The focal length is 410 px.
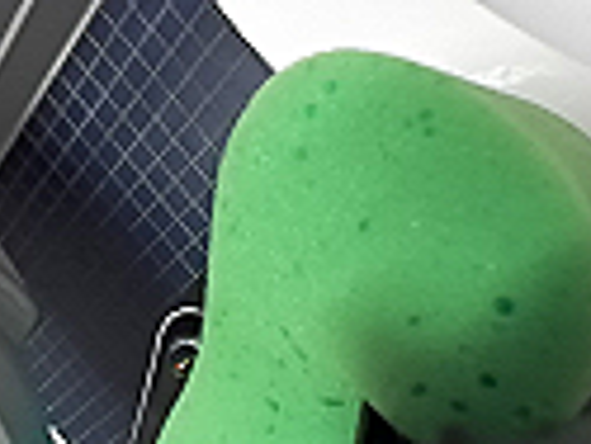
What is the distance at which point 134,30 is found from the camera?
0.712 metres

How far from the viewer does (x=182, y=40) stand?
27.00 inches

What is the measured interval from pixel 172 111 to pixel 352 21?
0.604m

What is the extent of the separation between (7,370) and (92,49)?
537 mm

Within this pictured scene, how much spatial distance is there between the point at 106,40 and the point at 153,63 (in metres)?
0.100

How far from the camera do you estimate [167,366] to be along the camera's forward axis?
502mm

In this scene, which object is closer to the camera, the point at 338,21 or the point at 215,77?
the point at 338,21

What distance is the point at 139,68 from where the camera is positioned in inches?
28.73

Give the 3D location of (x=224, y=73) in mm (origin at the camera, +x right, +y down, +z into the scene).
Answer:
(-113, -240, 676)

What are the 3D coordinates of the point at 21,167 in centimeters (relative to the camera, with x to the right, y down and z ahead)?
(-57.0, -11.3, 90.1)

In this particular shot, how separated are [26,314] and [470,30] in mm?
715

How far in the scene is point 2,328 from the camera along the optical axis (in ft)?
1.981

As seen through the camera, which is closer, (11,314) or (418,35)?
(418,35)

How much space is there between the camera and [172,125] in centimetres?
73.8

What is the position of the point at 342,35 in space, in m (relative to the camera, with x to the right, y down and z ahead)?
(0.022, -0.084, 0.186)

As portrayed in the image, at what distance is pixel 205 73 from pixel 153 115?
13.0cm

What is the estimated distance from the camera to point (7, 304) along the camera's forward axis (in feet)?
2.105

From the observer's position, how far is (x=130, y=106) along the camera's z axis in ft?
2.488

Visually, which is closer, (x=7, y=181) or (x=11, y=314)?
(x=11, y=314)

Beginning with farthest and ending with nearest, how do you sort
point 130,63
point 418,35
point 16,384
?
point 130,63
point 16,384
point 418,35

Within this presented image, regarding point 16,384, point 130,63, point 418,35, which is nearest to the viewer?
point 418,35

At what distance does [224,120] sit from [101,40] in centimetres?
26.6

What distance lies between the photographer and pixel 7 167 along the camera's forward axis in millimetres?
916
